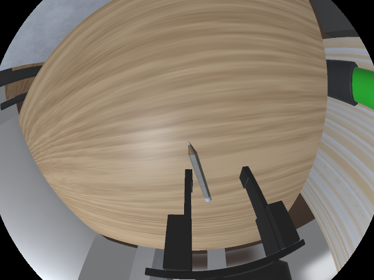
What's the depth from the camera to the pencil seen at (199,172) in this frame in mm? Approx. 153 millimeters
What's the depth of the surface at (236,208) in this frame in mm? Approx. 205 millimeters
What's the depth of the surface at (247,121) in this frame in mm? Approx. 130 millimeters
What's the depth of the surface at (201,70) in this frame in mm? Approx. 110 millimeters
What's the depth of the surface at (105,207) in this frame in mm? Approx. 246 millimeters
